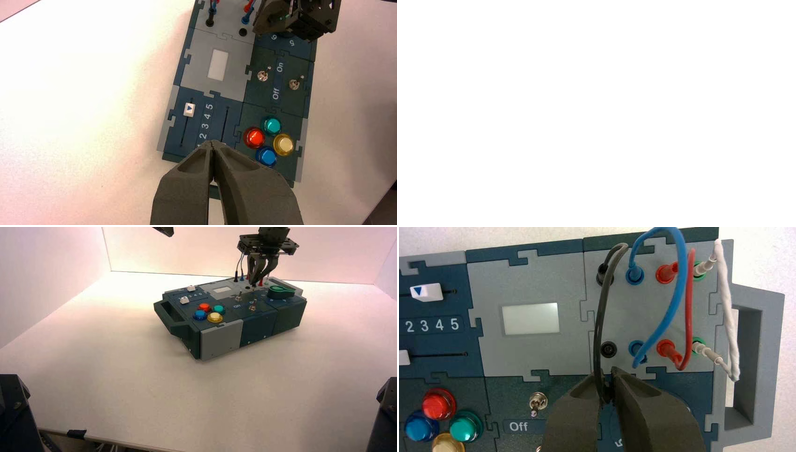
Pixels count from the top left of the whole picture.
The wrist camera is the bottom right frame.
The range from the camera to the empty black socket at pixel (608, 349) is 6.5 inches.
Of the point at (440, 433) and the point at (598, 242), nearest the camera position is the point at (598, 242).
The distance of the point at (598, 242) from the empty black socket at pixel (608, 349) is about 3.3 inches.
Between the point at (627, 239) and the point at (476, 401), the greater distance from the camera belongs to the point at (476, 401).
